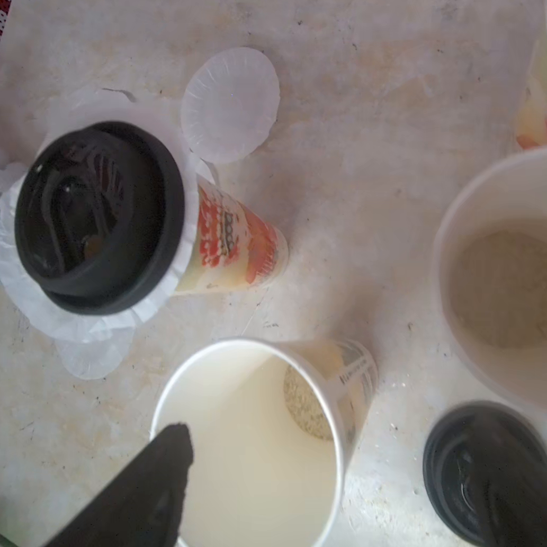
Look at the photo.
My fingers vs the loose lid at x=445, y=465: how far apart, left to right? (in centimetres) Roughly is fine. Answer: Estimate: 9 cm right.
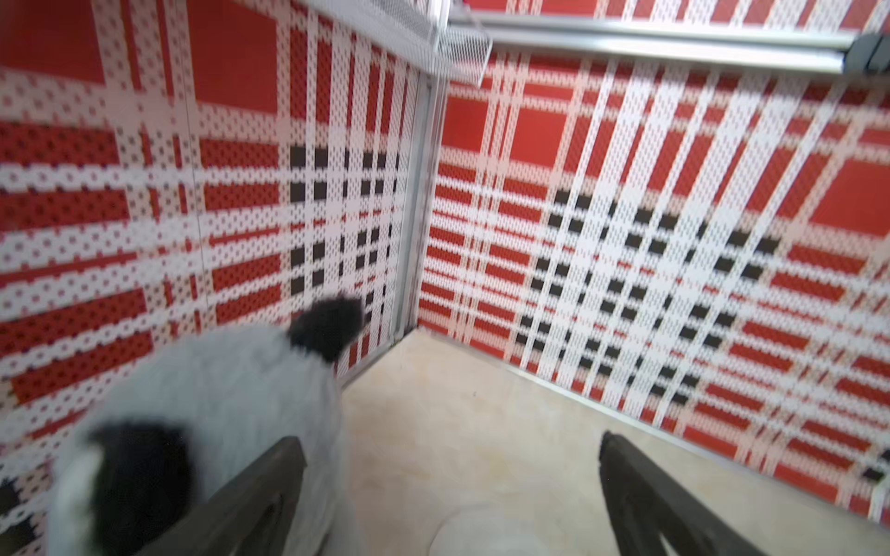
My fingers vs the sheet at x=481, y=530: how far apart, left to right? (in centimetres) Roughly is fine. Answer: Estimate: 3 cm right.
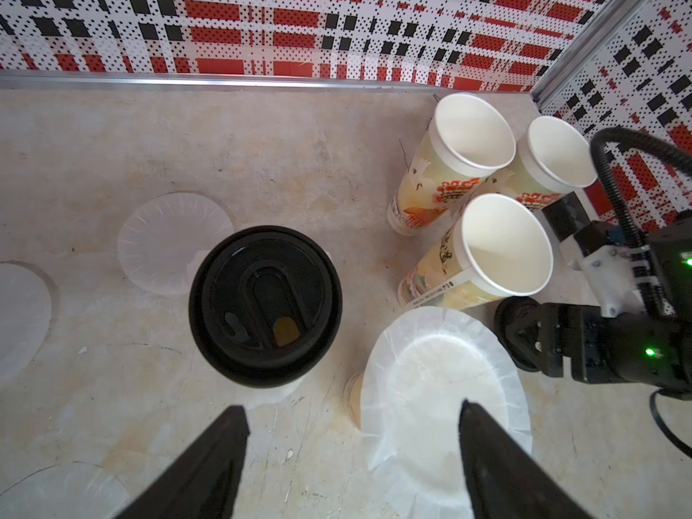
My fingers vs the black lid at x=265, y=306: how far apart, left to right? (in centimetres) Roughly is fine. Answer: Estimate: 5 cm left.
